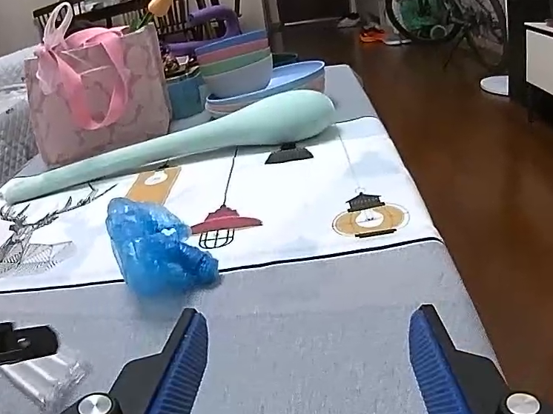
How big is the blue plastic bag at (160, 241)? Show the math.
Real size ≈ 7.0 cm
Edges: (149, 204), (176, 292)
Apparent size = √((176 - 149)² + (292 - 204)²) = 92 px
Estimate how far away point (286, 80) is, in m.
0.71
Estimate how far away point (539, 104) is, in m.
1.80
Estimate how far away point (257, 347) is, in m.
0.27
